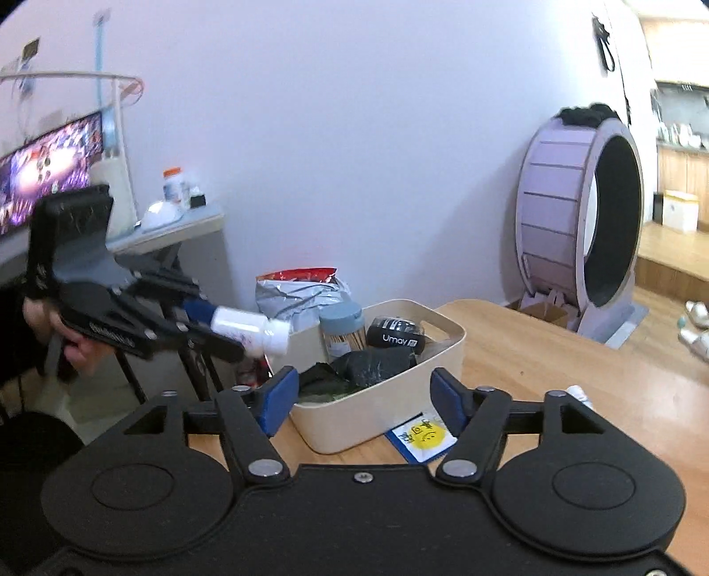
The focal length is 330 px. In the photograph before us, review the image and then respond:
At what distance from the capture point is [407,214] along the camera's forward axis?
94.9 cm

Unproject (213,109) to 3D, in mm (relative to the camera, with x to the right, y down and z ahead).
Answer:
(-351, -451, 638)

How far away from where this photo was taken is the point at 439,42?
797 mm

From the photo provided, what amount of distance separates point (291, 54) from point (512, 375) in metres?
0.86

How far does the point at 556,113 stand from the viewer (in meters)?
1.06

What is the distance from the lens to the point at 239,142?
694 millimetres

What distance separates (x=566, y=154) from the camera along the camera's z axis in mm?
748

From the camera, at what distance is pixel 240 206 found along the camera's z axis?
748 millimetres

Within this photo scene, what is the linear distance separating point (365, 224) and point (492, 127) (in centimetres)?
59.0

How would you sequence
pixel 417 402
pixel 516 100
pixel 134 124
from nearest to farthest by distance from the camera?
pixel 417 402, pixel 134 124, pixel 516 100

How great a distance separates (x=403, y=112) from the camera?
2.754 ft

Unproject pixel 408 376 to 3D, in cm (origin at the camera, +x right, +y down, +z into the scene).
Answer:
(3.9, 6.4, 26.7)

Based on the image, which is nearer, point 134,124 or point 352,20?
point 134,124

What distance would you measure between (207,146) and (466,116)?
78.5cm

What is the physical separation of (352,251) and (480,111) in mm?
650

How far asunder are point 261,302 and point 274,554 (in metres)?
0.78

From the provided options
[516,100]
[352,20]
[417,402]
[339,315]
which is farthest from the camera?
[516,100]

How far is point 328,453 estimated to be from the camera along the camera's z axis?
0.26 m

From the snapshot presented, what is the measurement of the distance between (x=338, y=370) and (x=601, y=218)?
151.7 cm

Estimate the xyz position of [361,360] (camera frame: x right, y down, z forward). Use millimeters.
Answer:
(0, 56, 304)

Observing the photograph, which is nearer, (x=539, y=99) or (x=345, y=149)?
(x=345, y=149)

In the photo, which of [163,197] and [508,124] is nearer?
[163,197]

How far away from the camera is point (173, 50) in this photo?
53.5 centimetres
